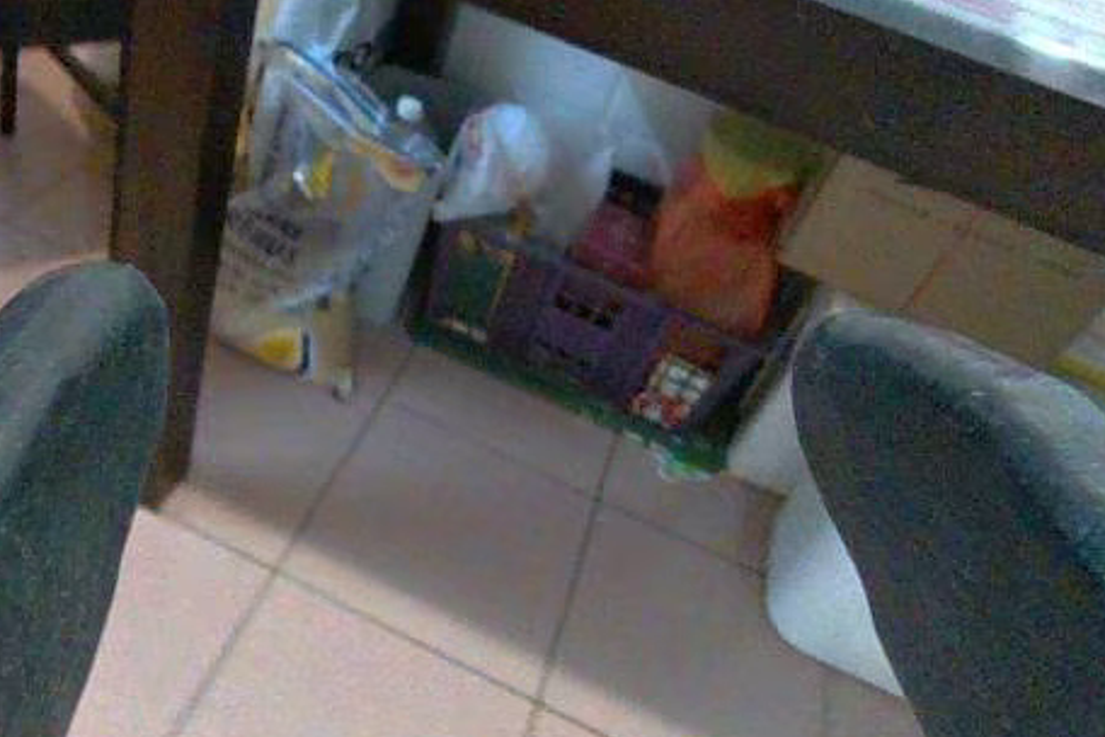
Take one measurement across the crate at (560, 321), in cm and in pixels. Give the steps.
Actual span ≈ 39.7 cm
Edge pixels: (430, 297), (761, 360)
Apparent span = √((761 − 430)² + (360 − 297)²) = 337 px
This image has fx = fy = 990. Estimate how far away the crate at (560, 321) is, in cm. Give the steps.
Depth = focal length × actual span ÷ apparent span = 990 × 39.7 ÷ 337 = 116.6 cm
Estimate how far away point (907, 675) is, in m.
0.083
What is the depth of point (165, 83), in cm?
68.4
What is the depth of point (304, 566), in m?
0.967
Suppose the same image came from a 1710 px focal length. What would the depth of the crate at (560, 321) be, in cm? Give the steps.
Depth = focal length × actual span ÷ apparent span = 1710 × 39.7 ÷ 337 = 201.4 cm
